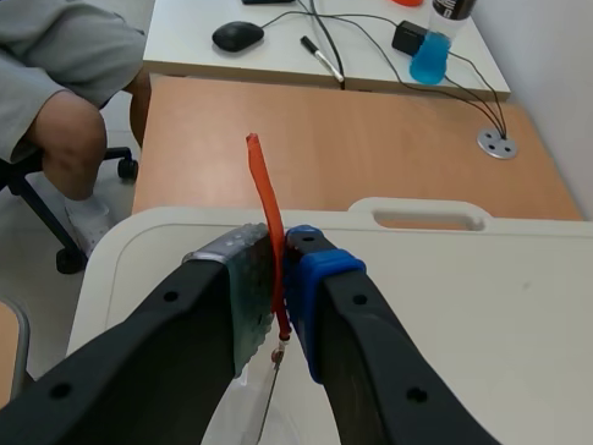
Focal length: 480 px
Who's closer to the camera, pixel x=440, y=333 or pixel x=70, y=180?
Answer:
pixel x=440, y=333
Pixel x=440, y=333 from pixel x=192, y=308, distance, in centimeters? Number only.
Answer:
29.5
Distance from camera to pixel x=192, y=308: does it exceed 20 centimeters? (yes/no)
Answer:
no
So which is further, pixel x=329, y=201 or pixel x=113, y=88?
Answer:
pixel x=113, y=88
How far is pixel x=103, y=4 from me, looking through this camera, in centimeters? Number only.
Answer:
211.2
